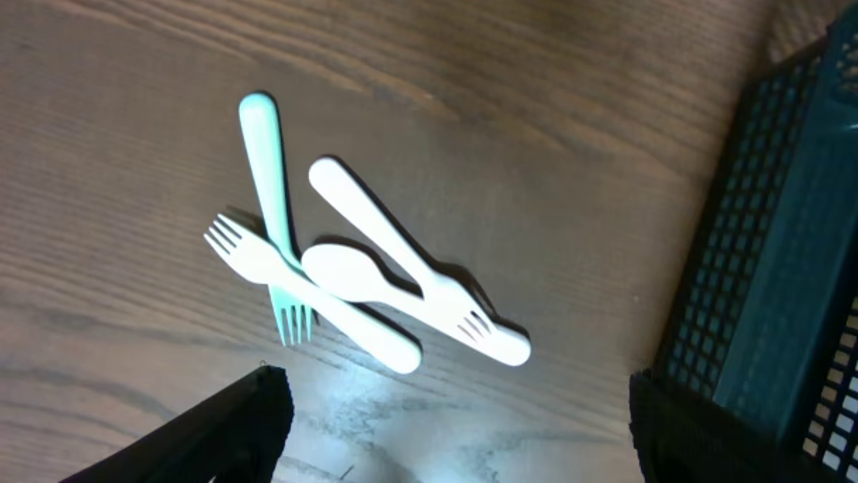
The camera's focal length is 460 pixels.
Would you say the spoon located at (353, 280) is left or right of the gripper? left
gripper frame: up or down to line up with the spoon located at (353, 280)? down
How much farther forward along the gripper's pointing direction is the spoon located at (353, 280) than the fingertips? about 17.9 cm
